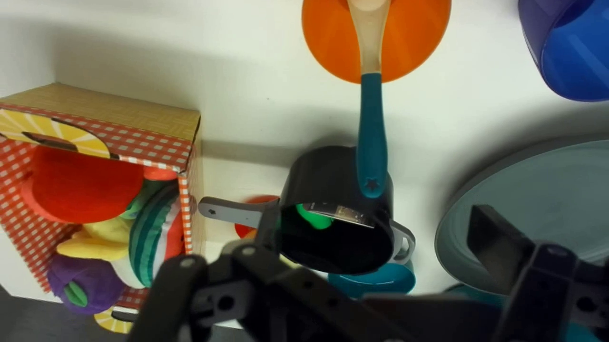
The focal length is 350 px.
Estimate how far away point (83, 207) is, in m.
0.269
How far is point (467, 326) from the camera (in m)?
0.086
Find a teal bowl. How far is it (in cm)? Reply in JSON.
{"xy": [380, 280], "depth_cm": 50.1}
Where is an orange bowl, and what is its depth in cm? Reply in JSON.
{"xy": [329, 48], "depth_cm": 22.1}
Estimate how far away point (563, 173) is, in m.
0.341
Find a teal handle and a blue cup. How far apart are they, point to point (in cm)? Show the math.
Teal handle: at (372, 132), depth ≈ 20.1 cm
Blue cup: at (576, 57), depth ≈ 23.4 cm
Offset across the image ≈ 15.3 cm
Depth offset = 23.4 − 20.1 = 3.3 cm
Distance = √(offset across the image² + depth offset²) = √(15.3² + 3.3²) = 15.7 cm
